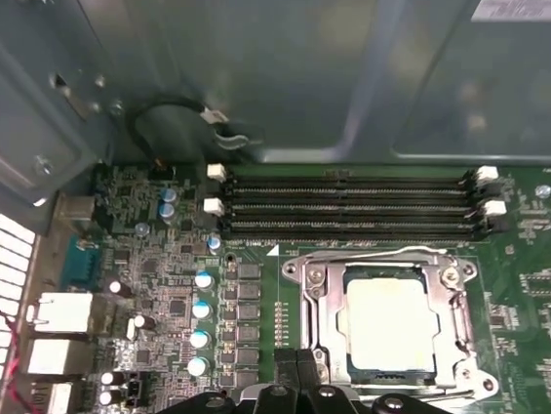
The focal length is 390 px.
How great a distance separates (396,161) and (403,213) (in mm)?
33

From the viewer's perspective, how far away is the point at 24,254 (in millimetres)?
164

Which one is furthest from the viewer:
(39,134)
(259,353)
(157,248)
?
(157,248)

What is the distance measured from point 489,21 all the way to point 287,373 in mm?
143

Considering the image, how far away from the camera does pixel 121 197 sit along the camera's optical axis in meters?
0.220

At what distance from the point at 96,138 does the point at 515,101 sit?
0.191 meters

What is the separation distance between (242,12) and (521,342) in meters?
0.199

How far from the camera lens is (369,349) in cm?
18.2

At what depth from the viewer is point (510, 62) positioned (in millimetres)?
155

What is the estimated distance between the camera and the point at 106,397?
0.555ft

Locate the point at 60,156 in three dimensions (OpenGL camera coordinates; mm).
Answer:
(-87, 20, -156)

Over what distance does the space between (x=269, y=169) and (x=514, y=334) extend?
0.506ft

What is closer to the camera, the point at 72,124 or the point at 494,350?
the point at 72,124

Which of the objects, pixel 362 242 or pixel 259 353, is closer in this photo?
pixel 259 353

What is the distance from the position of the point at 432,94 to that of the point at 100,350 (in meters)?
0.198

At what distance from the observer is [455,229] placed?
211mm

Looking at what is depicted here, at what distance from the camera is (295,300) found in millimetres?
198

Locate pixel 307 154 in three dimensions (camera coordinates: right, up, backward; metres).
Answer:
(0.019, 0.030, -0.228)

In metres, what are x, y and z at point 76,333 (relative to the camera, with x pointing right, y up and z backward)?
(-0.090, -0.057, -0.173)

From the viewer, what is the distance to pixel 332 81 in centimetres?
16.9

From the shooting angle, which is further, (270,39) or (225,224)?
(225,224)

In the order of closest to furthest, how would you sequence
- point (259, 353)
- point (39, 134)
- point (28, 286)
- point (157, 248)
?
1. point (39, 134)
2. point (28, 286)
3. point (259, 353)
4. point (157, 248)

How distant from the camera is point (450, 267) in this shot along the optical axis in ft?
0.656
